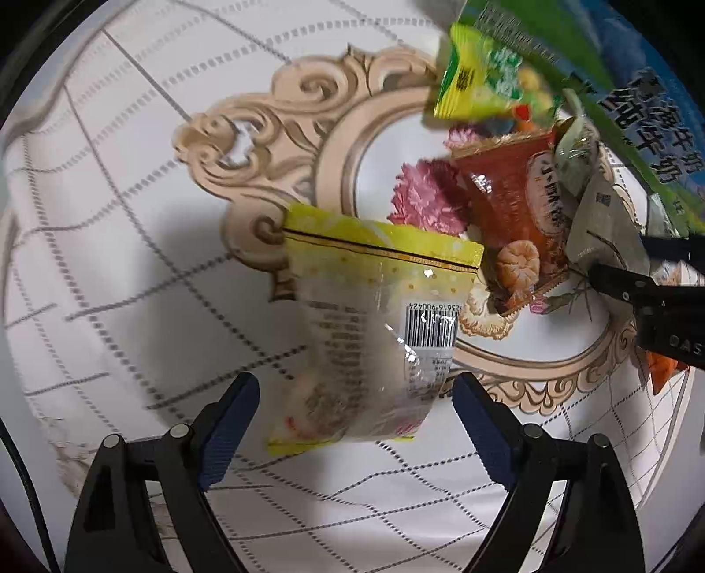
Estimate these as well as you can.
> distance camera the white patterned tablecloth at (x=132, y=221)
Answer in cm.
9.4
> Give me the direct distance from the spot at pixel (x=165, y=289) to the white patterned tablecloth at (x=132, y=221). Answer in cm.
4.0
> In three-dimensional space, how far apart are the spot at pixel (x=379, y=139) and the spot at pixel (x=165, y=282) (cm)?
11.8
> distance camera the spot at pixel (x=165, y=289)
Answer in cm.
10.4
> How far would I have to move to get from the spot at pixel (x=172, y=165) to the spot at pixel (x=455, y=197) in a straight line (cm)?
13.4
